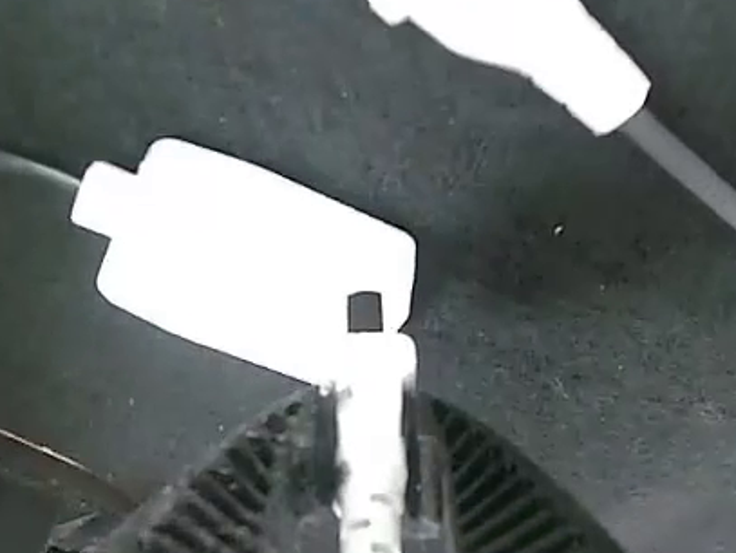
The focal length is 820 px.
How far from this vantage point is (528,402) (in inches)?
7.12

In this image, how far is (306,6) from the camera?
0.121 meters

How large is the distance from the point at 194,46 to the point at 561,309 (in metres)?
0.082

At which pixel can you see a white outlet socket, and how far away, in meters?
(248, 255), 0.154 meters

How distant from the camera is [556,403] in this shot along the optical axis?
180 millimetres

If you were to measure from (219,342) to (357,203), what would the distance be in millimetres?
49

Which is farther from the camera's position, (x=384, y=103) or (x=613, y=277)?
(x=613, y=277)

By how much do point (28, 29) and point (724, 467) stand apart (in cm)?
17.1

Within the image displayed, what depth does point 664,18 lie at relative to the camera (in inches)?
4.56

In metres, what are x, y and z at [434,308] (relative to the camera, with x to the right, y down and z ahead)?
(0.013, 0.006, 0.163)

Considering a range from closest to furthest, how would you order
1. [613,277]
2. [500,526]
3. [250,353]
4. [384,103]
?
[500,526], [384,103], [613,277], [250,353]

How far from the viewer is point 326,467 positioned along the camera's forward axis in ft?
0.412

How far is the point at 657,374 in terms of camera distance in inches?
6.68

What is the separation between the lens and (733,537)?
21.4 cm

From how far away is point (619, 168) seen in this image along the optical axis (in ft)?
0.440

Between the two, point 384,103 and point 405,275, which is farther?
point 405,275

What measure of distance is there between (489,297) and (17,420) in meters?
0.125

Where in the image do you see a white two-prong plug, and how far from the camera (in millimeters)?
(373, 431), 127 millimeters

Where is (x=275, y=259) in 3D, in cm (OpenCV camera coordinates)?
(-1.7, -0.3, 15.4)
